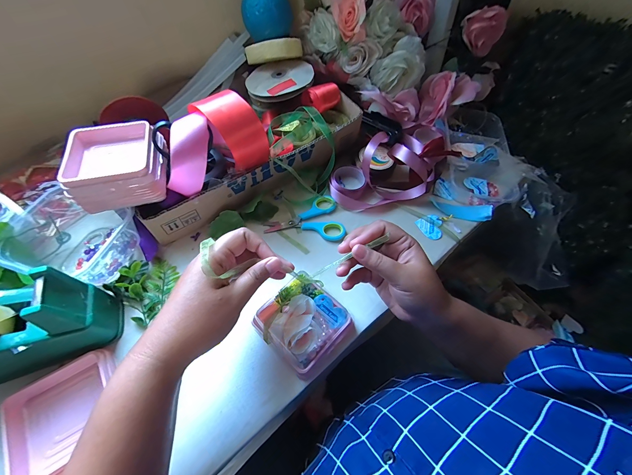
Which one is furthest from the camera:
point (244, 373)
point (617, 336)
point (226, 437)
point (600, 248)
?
point (617, 336)

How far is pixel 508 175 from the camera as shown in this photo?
18.28 inches

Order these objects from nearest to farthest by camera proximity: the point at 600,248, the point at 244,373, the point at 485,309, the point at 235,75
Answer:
the point at 244,373 → the point at 235,75 → the point at 485,309 → the point at 600,248

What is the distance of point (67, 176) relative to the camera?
0.936 feet

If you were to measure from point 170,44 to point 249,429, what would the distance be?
0.670 meters

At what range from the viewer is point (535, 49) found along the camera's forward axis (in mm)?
706

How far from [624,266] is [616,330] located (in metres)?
0.248

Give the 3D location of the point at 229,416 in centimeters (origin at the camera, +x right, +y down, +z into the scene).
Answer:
(-9.2, 19.0, 28.5)

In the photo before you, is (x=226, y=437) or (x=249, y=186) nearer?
(x=226, y=437)

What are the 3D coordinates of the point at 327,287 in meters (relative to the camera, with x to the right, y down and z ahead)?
(0.015, 0.065, 0.348)

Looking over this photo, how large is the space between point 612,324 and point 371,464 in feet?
3.673

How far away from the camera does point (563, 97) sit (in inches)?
30.39

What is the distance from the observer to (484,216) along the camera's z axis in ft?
1.376

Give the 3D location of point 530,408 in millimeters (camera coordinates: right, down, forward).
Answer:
(165, 131, 207)

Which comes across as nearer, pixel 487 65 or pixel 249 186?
pixel 249 186

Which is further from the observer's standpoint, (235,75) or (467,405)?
(235,75)

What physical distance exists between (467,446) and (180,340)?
23.7cm

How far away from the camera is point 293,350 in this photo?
0.903ft

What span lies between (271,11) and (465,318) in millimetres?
523

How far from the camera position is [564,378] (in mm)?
224

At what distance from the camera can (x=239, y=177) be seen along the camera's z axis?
0.362 m

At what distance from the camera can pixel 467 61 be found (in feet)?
1.777

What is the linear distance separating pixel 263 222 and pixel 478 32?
1.681ft
